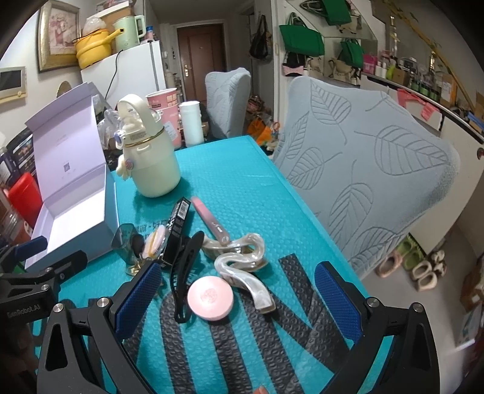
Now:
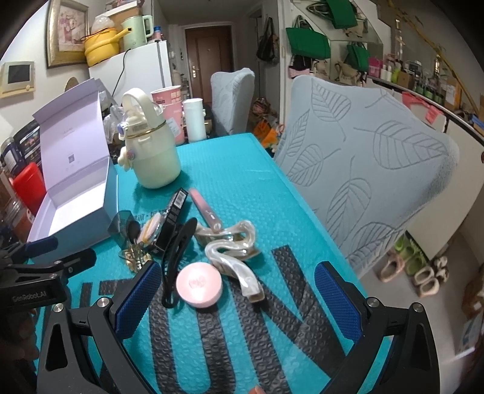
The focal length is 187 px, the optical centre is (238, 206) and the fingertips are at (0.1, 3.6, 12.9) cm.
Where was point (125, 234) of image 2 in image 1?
[129, 248]
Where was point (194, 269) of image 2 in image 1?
[205, 283]
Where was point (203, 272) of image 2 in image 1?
[213, 286]
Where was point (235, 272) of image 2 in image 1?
[246, 286]
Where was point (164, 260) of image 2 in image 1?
[173, 274]
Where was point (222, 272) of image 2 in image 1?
[232, 285]
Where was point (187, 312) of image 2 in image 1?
[199, 326]
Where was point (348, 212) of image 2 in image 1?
[351, 216]
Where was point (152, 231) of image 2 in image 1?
[158, 245]
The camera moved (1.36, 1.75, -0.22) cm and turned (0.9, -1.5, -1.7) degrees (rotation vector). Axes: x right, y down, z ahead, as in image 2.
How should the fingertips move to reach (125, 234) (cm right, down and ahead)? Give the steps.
Same point in image 1: (129, 248)
Lens distortion: too large to triangulate
Estimated depth: about 22.2 cm
Right of the camera: about -15.6 cm
Down from the camera: about 3.8 cm
From the fingertips = (right, down, depth) - fingertips = (-15.6, 3.8, 22.2) - (0.1, 3.6, 12.9) = (-15.7, 0.2, 9.3) cm
Between the fingers? no
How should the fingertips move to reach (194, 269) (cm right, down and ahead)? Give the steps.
Same point in image 1: (205, 283)
Lens distortion: too large to triangulate
Estimated depth: about 19.3 cm
Right of the camera: about -4.8 cm
Down from the camera: about 6.9 cm
From the fingertips = (right, down, depth) - fingertips = (-4.8, 6.9, 19.3) - (0.1, 3.6, 12.9) = (-4.9, 3.3, 6.4) cm
Between the fingers? no
